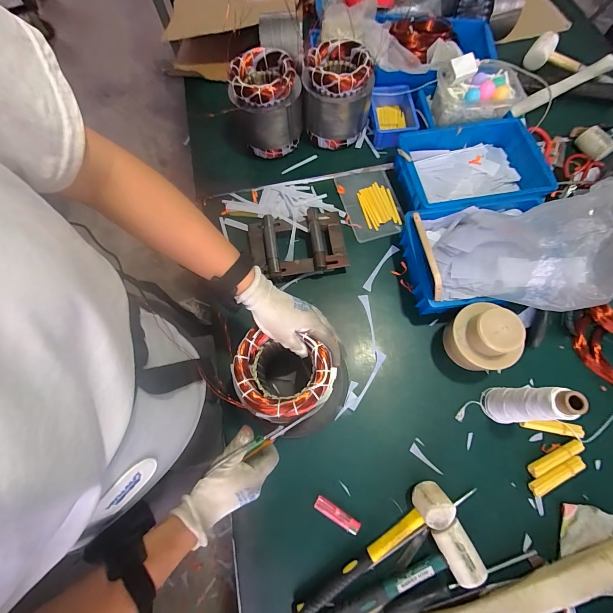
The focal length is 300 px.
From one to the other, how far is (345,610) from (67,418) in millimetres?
487

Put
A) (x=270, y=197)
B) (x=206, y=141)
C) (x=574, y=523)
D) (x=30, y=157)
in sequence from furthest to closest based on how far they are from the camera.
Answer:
(x=206, y=141)
(x=270, y=197)
(x=574, y=523)
(x=30, y=157)

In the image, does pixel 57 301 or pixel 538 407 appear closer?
pixel 57 301

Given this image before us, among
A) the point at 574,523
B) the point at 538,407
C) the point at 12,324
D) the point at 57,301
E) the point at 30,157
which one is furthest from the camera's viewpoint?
the point at 574,523

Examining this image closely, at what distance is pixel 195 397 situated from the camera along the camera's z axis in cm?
40.5

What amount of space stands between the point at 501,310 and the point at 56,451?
55.7cm

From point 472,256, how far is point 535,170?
0.880 feet

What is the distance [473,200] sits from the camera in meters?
0.589

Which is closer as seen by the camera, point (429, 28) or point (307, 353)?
point (307, 353)

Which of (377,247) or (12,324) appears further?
(377,247)

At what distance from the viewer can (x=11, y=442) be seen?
0.578 ft

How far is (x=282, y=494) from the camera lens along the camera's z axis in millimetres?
518

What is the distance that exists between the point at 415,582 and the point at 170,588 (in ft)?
3.510

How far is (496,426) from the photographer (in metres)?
0.541

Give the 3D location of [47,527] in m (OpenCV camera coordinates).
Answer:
(-0.170, 0.145, 0.202)

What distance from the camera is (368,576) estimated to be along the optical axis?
0.465 metres

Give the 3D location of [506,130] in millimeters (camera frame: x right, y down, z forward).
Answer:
(439, -387, 665)

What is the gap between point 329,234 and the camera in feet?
2.102

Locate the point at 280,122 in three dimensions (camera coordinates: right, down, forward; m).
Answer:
(-0.054, -0.393, 0.649)

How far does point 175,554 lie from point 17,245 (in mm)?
349

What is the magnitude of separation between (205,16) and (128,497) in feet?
4.831

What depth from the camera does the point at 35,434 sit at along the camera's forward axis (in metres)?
0.190

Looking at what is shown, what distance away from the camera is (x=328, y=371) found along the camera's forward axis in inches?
16.15
